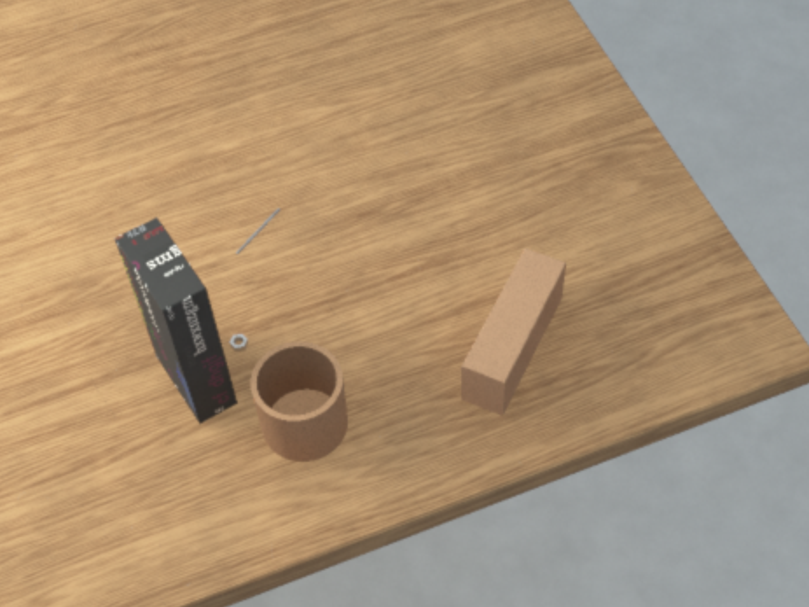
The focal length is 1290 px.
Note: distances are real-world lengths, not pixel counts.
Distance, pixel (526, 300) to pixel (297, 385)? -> 19.6 centimetres.
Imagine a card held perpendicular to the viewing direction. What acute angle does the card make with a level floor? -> 35 degrees.
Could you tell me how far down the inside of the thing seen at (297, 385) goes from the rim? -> 6.4 centimetres.
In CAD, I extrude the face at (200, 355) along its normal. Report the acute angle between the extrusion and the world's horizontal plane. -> 0 degrees.
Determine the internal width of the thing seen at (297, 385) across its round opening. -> 6.1 centimetres.
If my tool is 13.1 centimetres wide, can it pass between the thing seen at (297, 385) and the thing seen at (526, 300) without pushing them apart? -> No.
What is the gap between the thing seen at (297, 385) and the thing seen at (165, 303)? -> 2.3 centimetres.
